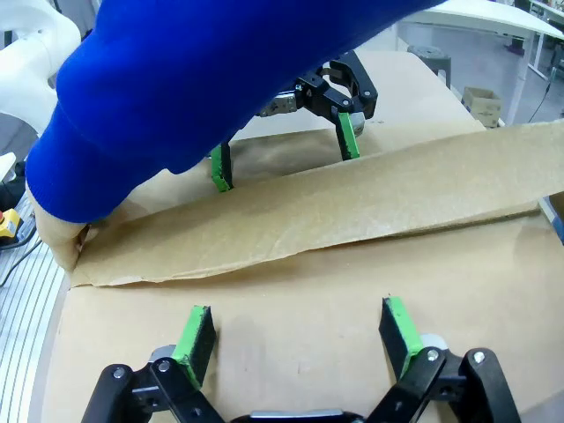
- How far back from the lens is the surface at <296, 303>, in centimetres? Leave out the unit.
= 15.5
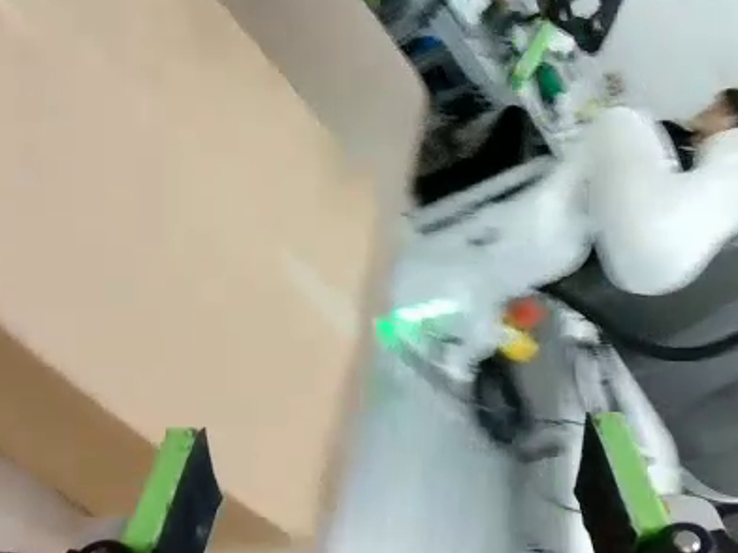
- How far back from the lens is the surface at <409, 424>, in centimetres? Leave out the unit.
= 81.0
